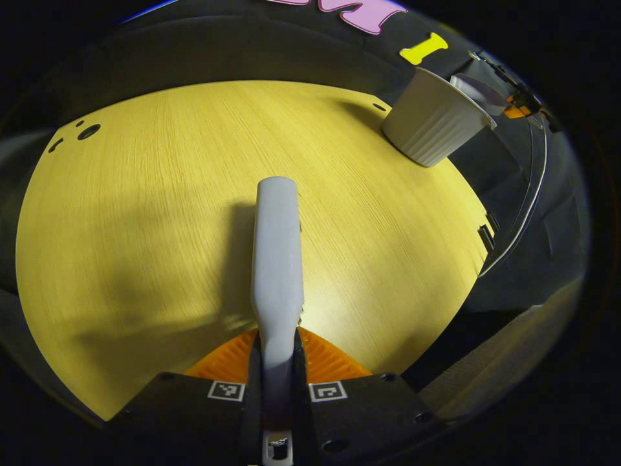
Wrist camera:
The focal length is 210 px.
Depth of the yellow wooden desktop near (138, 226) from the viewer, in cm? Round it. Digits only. 17
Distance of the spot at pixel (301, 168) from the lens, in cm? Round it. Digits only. 29
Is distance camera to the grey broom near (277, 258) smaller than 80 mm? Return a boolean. False
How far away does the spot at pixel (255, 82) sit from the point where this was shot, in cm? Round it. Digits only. 40
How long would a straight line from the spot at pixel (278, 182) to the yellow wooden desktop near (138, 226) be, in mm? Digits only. 167
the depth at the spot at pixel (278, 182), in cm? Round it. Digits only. 17
